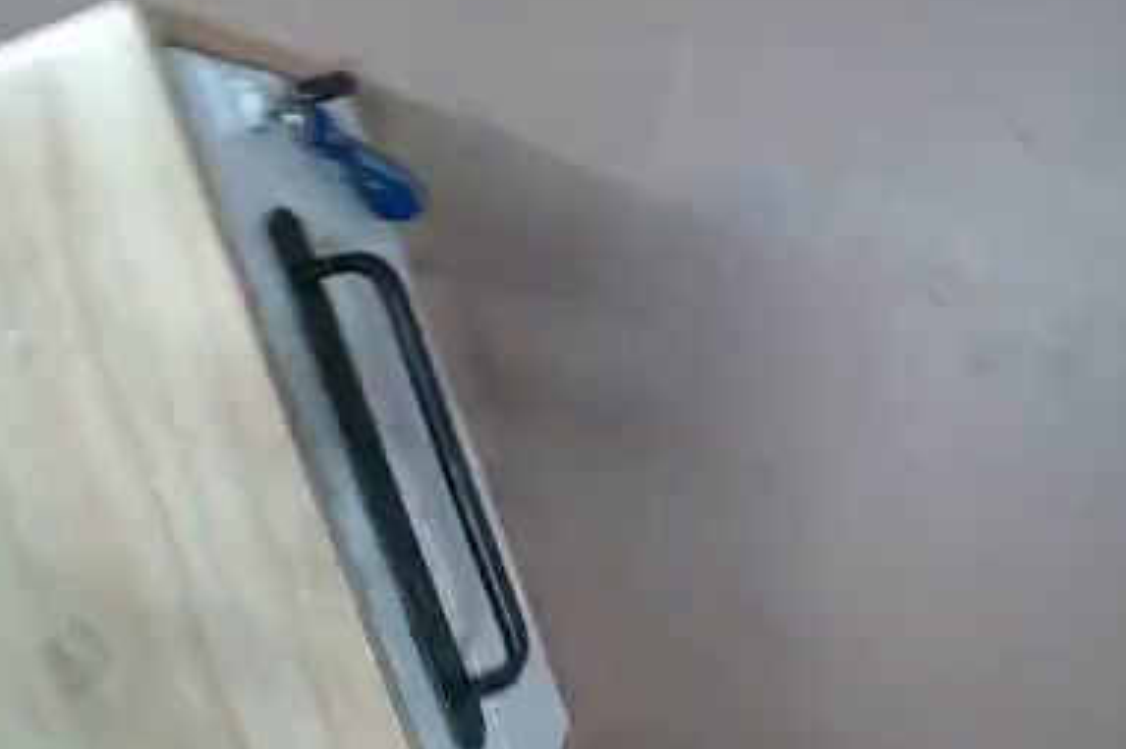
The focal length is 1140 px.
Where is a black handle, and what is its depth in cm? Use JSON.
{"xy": [458, 691], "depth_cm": 41.9}
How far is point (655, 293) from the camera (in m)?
0.54
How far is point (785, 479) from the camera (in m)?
0.55
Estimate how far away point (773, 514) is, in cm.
54.9
